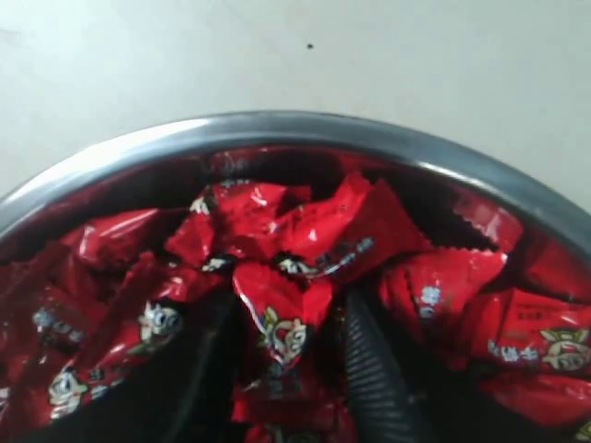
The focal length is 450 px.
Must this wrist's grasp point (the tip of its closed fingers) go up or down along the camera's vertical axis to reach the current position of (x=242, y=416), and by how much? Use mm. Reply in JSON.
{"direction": "down", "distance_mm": 20}

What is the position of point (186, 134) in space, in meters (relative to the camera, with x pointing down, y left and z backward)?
(-0.016, 0.025, -0.105)

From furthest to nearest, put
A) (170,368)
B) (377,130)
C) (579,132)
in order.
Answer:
(579,132) → (377,130) → (170,368)

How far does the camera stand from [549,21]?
131 millimetres

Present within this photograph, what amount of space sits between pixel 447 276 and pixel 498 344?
22 millimetres

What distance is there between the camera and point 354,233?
10.2 centimetres

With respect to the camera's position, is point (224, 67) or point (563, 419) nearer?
point (563, 419)

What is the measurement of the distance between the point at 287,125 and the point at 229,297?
43mm

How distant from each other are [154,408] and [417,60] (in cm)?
11.4

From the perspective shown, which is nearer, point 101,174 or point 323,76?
point 101,174

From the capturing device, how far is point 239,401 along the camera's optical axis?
0.111 meters

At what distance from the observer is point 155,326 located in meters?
0.106

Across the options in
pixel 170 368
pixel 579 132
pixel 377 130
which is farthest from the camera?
pixel 579 132

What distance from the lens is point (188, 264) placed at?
110 millimetres

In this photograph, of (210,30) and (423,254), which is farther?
(210,30)

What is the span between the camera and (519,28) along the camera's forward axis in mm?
132

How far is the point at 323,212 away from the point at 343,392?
47 millimetres

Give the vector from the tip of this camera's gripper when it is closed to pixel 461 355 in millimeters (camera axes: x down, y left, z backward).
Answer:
(9, -45, -1)

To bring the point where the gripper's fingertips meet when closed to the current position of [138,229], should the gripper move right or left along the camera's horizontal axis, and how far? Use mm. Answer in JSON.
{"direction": "left", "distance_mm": 38}

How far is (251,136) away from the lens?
0.103m

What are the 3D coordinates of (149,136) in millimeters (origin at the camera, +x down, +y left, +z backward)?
(-15, 34, -107)

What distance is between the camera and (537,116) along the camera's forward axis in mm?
132

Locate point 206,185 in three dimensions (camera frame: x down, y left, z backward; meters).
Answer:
(-0.004, 0.022, -0.116)

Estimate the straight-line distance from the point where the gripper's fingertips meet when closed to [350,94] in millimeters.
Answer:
69

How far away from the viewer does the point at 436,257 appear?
0.117 meters

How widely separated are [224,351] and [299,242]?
0.029 m

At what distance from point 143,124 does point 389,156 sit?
3.23 inches
